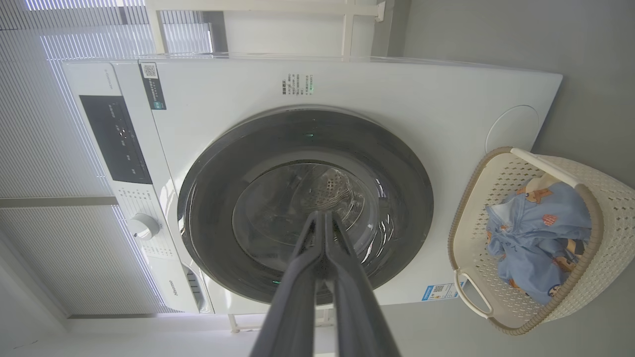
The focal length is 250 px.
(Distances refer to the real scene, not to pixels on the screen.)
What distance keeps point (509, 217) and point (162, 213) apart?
600mm

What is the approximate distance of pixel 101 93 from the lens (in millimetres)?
351

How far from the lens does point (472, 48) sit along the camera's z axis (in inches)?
25.18

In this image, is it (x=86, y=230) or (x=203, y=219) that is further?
(x=86, y=230)

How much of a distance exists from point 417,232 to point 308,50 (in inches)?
38.44

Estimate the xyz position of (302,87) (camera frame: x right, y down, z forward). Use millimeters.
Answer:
(-18, -139, 366)

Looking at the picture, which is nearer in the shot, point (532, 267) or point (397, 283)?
point (532, 267)

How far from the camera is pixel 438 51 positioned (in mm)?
779

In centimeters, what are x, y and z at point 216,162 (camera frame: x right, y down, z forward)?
(-14.8, -2.6, 36.8)

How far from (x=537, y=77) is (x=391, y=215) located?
1.114ft

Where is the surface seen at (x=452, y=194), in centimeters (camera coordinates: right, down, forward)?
(27.7, 3.0, 48.8)

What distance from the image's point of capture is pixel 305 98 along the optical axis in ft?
1.23

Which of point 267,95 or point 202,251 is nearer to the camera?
point 267,95

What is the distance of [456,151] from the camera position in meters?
0.44

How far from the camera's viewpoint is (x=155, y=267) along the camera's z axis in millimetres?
526

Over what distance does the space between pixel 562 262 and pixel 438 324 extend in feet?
1.86

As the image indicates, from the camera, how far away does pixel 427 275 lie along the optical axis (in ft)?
1.97

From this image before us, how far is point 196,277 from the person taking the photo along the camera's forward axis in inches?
21.23

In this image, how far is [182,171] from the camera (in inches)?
16.34

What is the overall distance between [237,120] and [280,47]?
2.922 ft

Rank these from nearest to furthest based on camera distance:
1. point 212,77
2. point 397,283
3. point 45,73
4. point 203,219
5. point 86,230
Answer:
point 212,77, point 203,219, point 397,283, point 45,73, point 86,230

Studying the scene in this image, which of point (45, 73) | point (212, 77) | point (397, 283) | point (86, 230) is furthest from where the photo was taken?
point (86, 230)

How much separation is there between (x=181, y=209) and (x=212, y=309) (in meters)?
0.32
